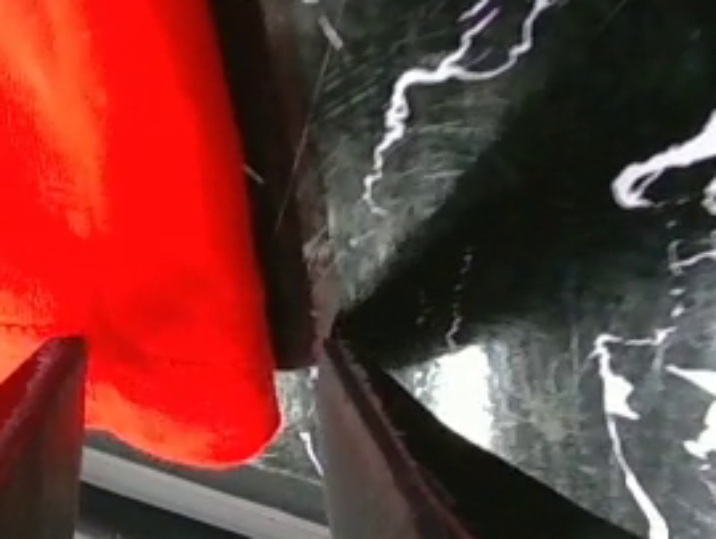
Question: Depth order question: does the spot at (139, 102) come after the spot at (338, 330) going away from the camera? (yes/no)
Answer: No

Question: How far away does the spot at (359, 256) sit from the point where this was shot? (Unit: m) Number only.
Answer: 0.138

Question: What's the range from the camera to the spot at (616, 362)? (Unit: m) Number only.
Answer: 0.133

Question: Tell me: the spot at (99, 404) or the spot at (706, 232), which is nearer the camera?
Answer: spot at (706, 232)

